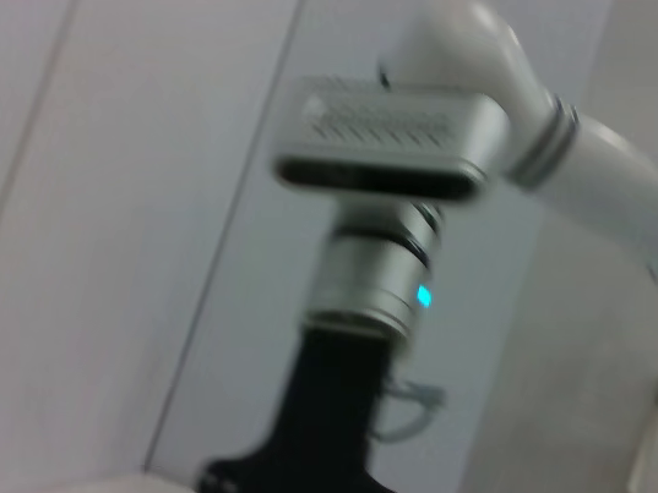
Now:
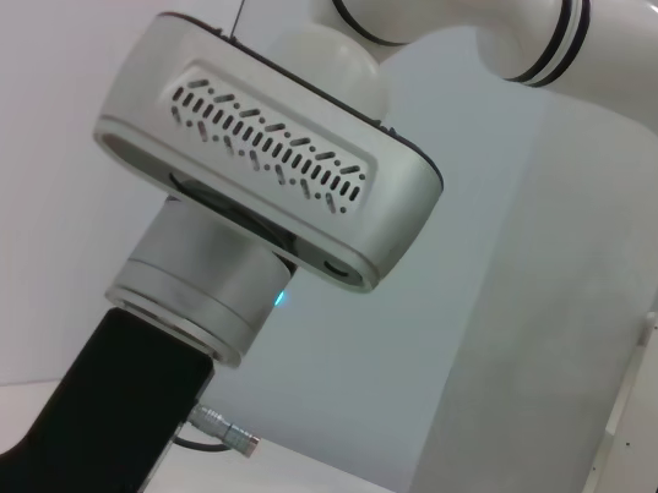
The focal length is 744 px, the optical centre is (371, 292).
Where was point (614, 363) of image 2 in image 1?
[632, 423]
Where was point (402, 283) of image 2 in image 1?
[420, 366]
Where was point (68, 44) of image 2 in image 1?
[107, 171]
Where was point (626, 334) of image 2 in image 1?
[642, 394]
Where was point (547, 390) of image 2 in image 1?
[566, 453]
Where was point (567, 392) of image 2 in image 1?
[587, 453]
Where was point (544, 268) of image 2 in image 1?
[557, 332]
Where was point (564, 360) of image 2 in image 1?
[582, 422]
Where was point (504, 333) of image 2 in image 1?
[521, 397]
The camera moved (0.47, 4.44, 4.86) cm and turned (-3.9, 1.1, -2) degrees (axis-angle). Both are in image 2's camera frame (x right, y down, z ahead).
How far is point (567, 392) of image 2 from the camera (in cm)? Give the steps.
Match in image 1: (587, 453)
Lens distortion: small
With the camera's turn undone = (587, 453) rotated by (3.9, -1.1, 2) degrees = (564, 407)
Disparity in y = 407 - 392 = 15 px
Pixels from centre = 407 - 292 = 115 px
Depth = (focal length × move down - pixels from centre × move ahead) / disparity = (744 × 4.44 - 115 × 4.86) / 15 = (3303.36 - 558.9) / 15 = 2744.46 / 15 = 183.0 cm
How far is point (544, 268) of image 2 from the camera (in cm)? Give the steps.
Match in image 1: (557, 332)
Lens distortion: small
With the camera's turn undone = (557, 332) rotated by (3.9, -1.1, 2) degrees = (541, 287)
Disparity in y = 287 - 268 = 19 px
Pixels from centre = 287 - 292 = -5 px
Depth = (focal length × move down - pixels from centre × move ahead) / disparity = (744 × 4.44 - (-5) × 4.86) / 19 = (3303.36 - (-24.3)) / 19 = 3327.66 / 19 = 175.1 cm
